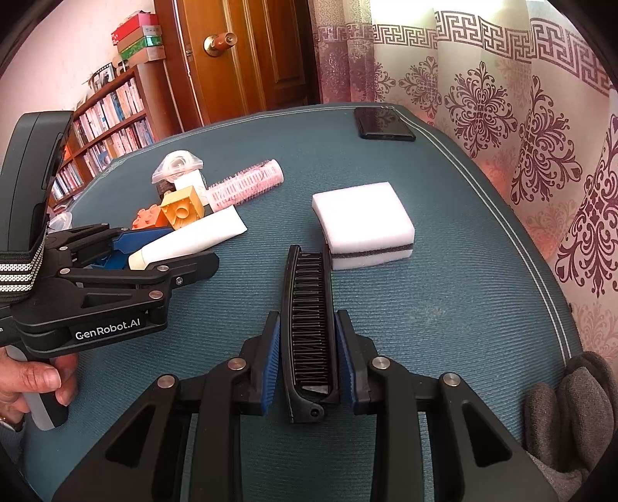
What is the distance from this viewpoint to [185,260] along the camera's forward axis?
0.435 feet

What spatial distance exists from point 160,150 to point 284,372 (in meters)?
0.52

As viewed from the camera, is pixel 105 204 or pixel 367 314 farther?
pixel 105 204

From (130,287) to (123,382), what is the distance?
2.95 inches

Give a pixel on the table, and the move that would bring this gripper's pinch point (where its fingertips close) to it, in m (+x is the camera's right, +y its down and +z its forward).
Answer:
[444, 308], offset (0.081, -0.006, -0.009)

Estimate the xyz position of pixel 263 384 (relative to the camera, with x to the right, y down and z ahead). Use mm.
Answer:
(-14, 42, 70)

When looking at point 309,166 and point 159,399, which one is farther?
point 309,166

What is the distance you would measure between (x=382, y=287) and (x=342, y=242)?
38 millimetres

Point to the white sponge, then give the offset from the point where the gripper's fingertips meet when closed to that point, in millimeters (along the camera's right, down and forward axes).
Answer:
[363, 216], offset (33, -61, 6)

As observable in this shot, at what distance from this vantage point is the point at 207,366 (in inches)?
4.55

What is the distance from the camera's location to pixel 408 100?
404 millimetres

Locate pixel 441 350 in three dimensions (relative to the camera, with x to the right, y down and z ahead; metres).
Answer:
(0.073, 0.049, 0.105)

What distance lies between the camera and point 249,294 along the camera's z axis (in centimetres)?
14.5

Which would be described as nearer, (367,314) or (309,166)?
(367,314)

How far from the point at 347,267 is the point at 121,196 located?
0.37 m

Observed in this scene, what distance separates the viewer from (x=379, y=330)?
0.12 metres

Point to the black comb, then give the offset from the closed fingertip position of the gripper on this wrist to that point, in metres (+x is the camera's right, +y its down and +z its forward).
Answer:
[306,328], offset (0.000, -0.003, -0.019)

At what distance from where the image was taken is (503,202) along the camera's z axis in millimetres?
179

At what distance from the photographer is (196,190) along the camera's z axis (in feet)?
0.70

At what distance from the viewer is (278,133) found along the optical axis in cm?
33.4
